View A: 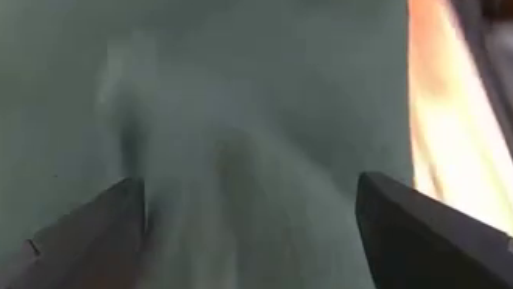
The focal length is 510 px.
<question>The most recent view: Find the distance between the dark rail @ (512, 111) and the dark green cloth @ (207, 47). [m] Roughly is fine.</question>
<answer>roughly 0.19 m</answer>
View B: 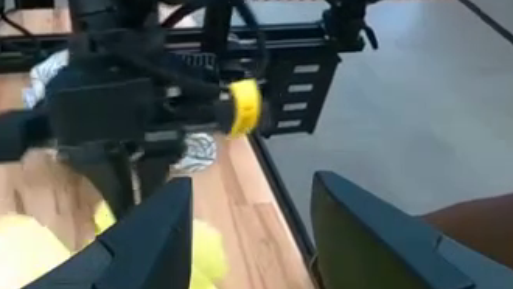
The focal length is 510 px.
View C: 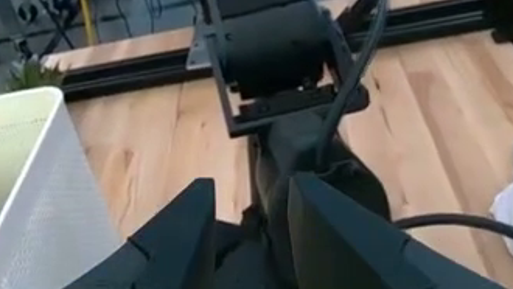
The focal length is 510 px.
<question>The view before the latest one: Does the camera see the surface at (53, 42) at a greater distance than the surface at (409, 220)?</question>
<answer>Yes</answer>
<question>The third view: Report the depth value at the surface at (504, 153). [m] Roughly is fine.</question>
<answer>Somewhere near 0.54 m.</answer>
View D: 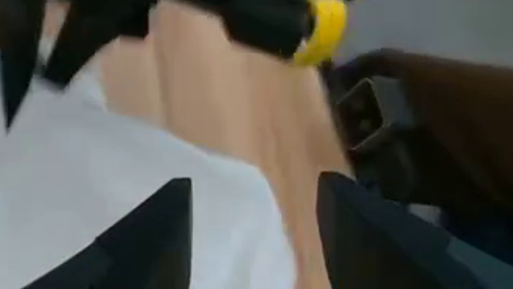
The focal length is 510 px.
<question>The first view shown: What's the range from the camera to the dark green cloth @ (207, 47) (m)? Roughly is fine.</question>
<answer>About 0.29 m from the camera.</answer>
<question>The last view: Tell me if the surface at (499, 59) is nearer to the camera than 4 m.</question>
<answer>Yes</answer>
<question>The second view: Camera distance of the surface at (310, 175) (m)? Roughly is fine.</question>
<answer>The depth is 1.62 m.</answer>
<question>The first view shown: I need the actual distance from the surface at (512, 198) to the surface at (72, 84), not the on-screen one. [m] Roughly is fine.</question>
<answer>That's roughly 0.26 m.</answer>
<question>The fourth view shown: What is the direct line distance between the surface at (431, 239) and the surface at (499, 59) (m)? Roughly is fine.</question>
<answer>roughly 2.01 m</answer>
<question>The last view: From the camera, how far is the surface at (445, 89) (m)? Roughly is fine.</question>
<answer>It's roughly 0.71 m from the lens.</answer>
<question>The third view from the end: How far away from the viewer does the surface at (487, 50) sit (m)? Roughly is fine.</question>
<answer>2.43 m from the camera.</answer>
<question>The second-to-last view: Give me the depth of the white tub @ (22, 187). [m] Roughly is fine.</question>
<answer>It's roughly 0.31 m from the lens.</answer>
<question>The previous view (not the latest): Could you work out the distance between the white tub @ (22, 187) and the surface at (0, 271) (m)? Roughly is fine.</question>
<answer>Around 0.05 m.</answer>
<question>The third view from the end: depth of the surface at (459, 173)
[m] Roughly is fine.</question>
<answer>About 1.76 m.</answer>
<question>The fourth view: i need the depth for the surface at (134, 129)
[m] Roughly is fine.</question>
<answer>About 0.33 m from the camera.</answer>
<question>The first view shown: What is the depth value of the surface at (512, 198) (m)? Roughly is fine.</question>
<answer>About 0.30 m.</answer>
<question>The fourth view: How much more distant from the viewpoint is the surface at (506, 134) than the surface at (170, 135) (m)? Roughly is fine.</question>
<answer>The surface at (506, 134) sits 0.36 m further back.</answer>
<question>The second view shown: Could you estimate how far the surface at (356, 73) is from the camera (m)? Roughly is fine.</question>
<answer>Depth: 2.10 m.</answer>
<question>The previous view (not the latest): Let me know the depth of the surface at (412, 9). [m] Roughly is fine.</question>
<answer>Somewhere near 0.76 m.</answer>
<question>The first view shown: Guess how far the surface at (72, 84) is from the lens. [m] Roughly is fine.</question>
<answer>Estimated at 0.27 m.</answer>
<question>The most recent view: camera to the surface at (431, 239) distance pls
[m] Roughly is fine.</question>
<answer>It's about 0.08 m away.</answer>
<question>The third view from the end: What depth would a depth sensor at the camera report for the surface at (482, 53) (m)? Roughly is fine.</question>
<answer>It's about 2.40 m away.</answer>
